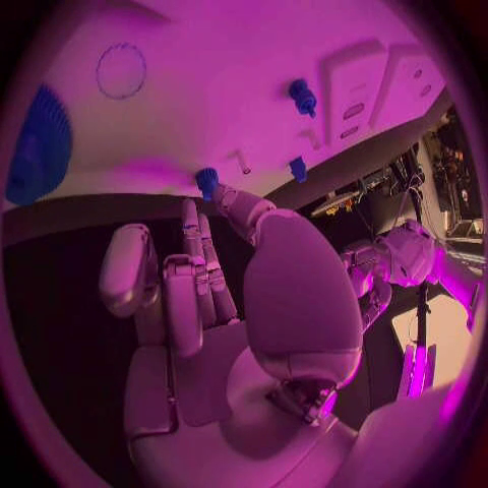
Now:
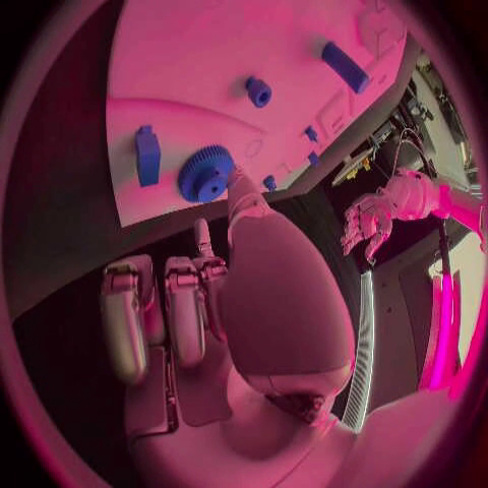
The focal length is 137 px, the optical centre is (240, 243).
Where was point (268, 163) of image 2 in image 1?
[196, 136]
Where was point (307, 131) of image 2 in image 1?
[296, 90]
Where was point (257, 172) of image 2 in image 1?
[171, 152]
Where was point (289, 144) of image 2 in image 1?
[248, 106]
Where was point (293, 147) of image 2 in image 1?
[259, 121]
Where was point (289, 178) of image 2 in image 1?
[254, 188]
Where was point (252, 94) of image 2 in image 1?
moved
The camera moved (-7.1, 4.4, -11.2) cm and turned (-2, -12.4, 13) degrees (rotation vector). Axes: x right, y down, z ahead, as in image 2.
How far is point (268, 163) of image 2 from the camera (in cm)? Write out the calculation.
In image 1: (196, 136)
Lens distortion: too large to triangulate
Depth by eye ≈ 20.1 cm
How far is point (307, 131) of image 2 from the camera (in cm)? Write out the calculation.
In image 1: (296, 90)
Lens distortion: too large to triangulate
Depth by eye ≈ 16.7 cm
